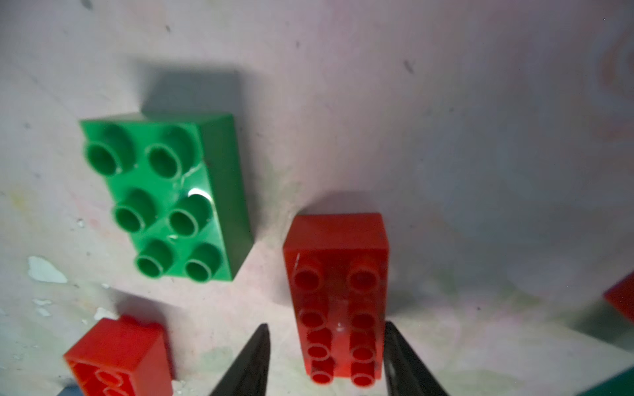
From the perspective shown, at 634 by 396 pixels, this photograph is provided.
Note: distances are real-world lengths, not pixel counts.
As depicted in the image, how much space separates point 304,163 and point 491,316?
101 mm

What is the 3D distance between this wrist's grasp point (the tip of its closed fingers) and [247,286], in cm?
3.9

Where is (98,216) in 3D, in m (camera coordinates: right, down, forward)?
(-0.095, 0.004, 0.095)

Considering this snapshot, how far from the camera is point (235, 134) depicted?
74 mm

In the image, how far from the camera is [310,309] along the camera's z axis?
0.072 metres

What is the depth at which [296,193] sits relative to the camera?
3.18 inches

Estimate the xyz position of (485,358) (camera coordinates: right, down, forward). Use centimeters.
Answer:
(8.2, 7.1, 11.0)

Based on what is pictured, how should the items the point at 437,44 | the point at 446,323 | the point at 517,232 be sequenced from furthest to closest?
the point at 446,323, the point at 517,232, the point at 437,44

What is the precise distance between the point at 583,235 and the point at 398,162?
2.73 inches

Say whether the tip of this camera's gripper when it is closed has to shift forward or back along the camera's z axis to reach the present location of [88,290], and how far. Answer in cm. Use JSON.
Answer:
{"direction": "forward", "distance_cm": 2.4}

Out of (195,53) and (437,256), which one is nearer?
(195,53)

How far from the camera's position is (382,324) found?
0.077 metres

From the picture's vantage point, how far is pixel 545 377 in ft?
0.364

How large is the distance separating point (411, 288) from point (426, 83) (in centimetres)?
7.3

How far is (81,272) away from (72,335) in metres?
0.063

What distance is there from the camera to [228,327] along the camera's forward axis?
120 mm

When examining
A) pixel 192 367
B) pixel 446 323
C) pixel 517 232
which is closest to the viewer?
pixel 517 232

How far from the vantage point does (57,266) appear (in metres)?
0.112

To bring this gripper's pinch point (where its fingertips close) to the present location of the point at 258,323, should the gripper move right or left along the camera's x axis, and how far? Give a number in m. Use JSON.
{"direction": "left", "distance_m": 0.033}

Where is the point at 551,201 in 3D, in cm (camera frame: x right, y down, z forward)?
(7.6, -0.1, 7.3)

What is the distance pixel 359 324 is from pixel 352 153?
0.054 meters

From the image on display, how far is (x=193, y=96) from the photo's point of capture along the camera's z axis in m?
0.070

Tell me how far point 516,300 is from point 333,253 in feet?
0.277

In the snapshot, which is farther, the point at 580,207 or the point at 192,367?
the point at 192,367

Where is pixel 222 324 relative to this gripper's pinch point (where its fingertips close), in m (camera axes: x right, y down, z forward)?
(-0.053, 0.009, 0.024)

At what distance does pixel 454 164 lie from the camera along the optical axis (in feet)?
0.232
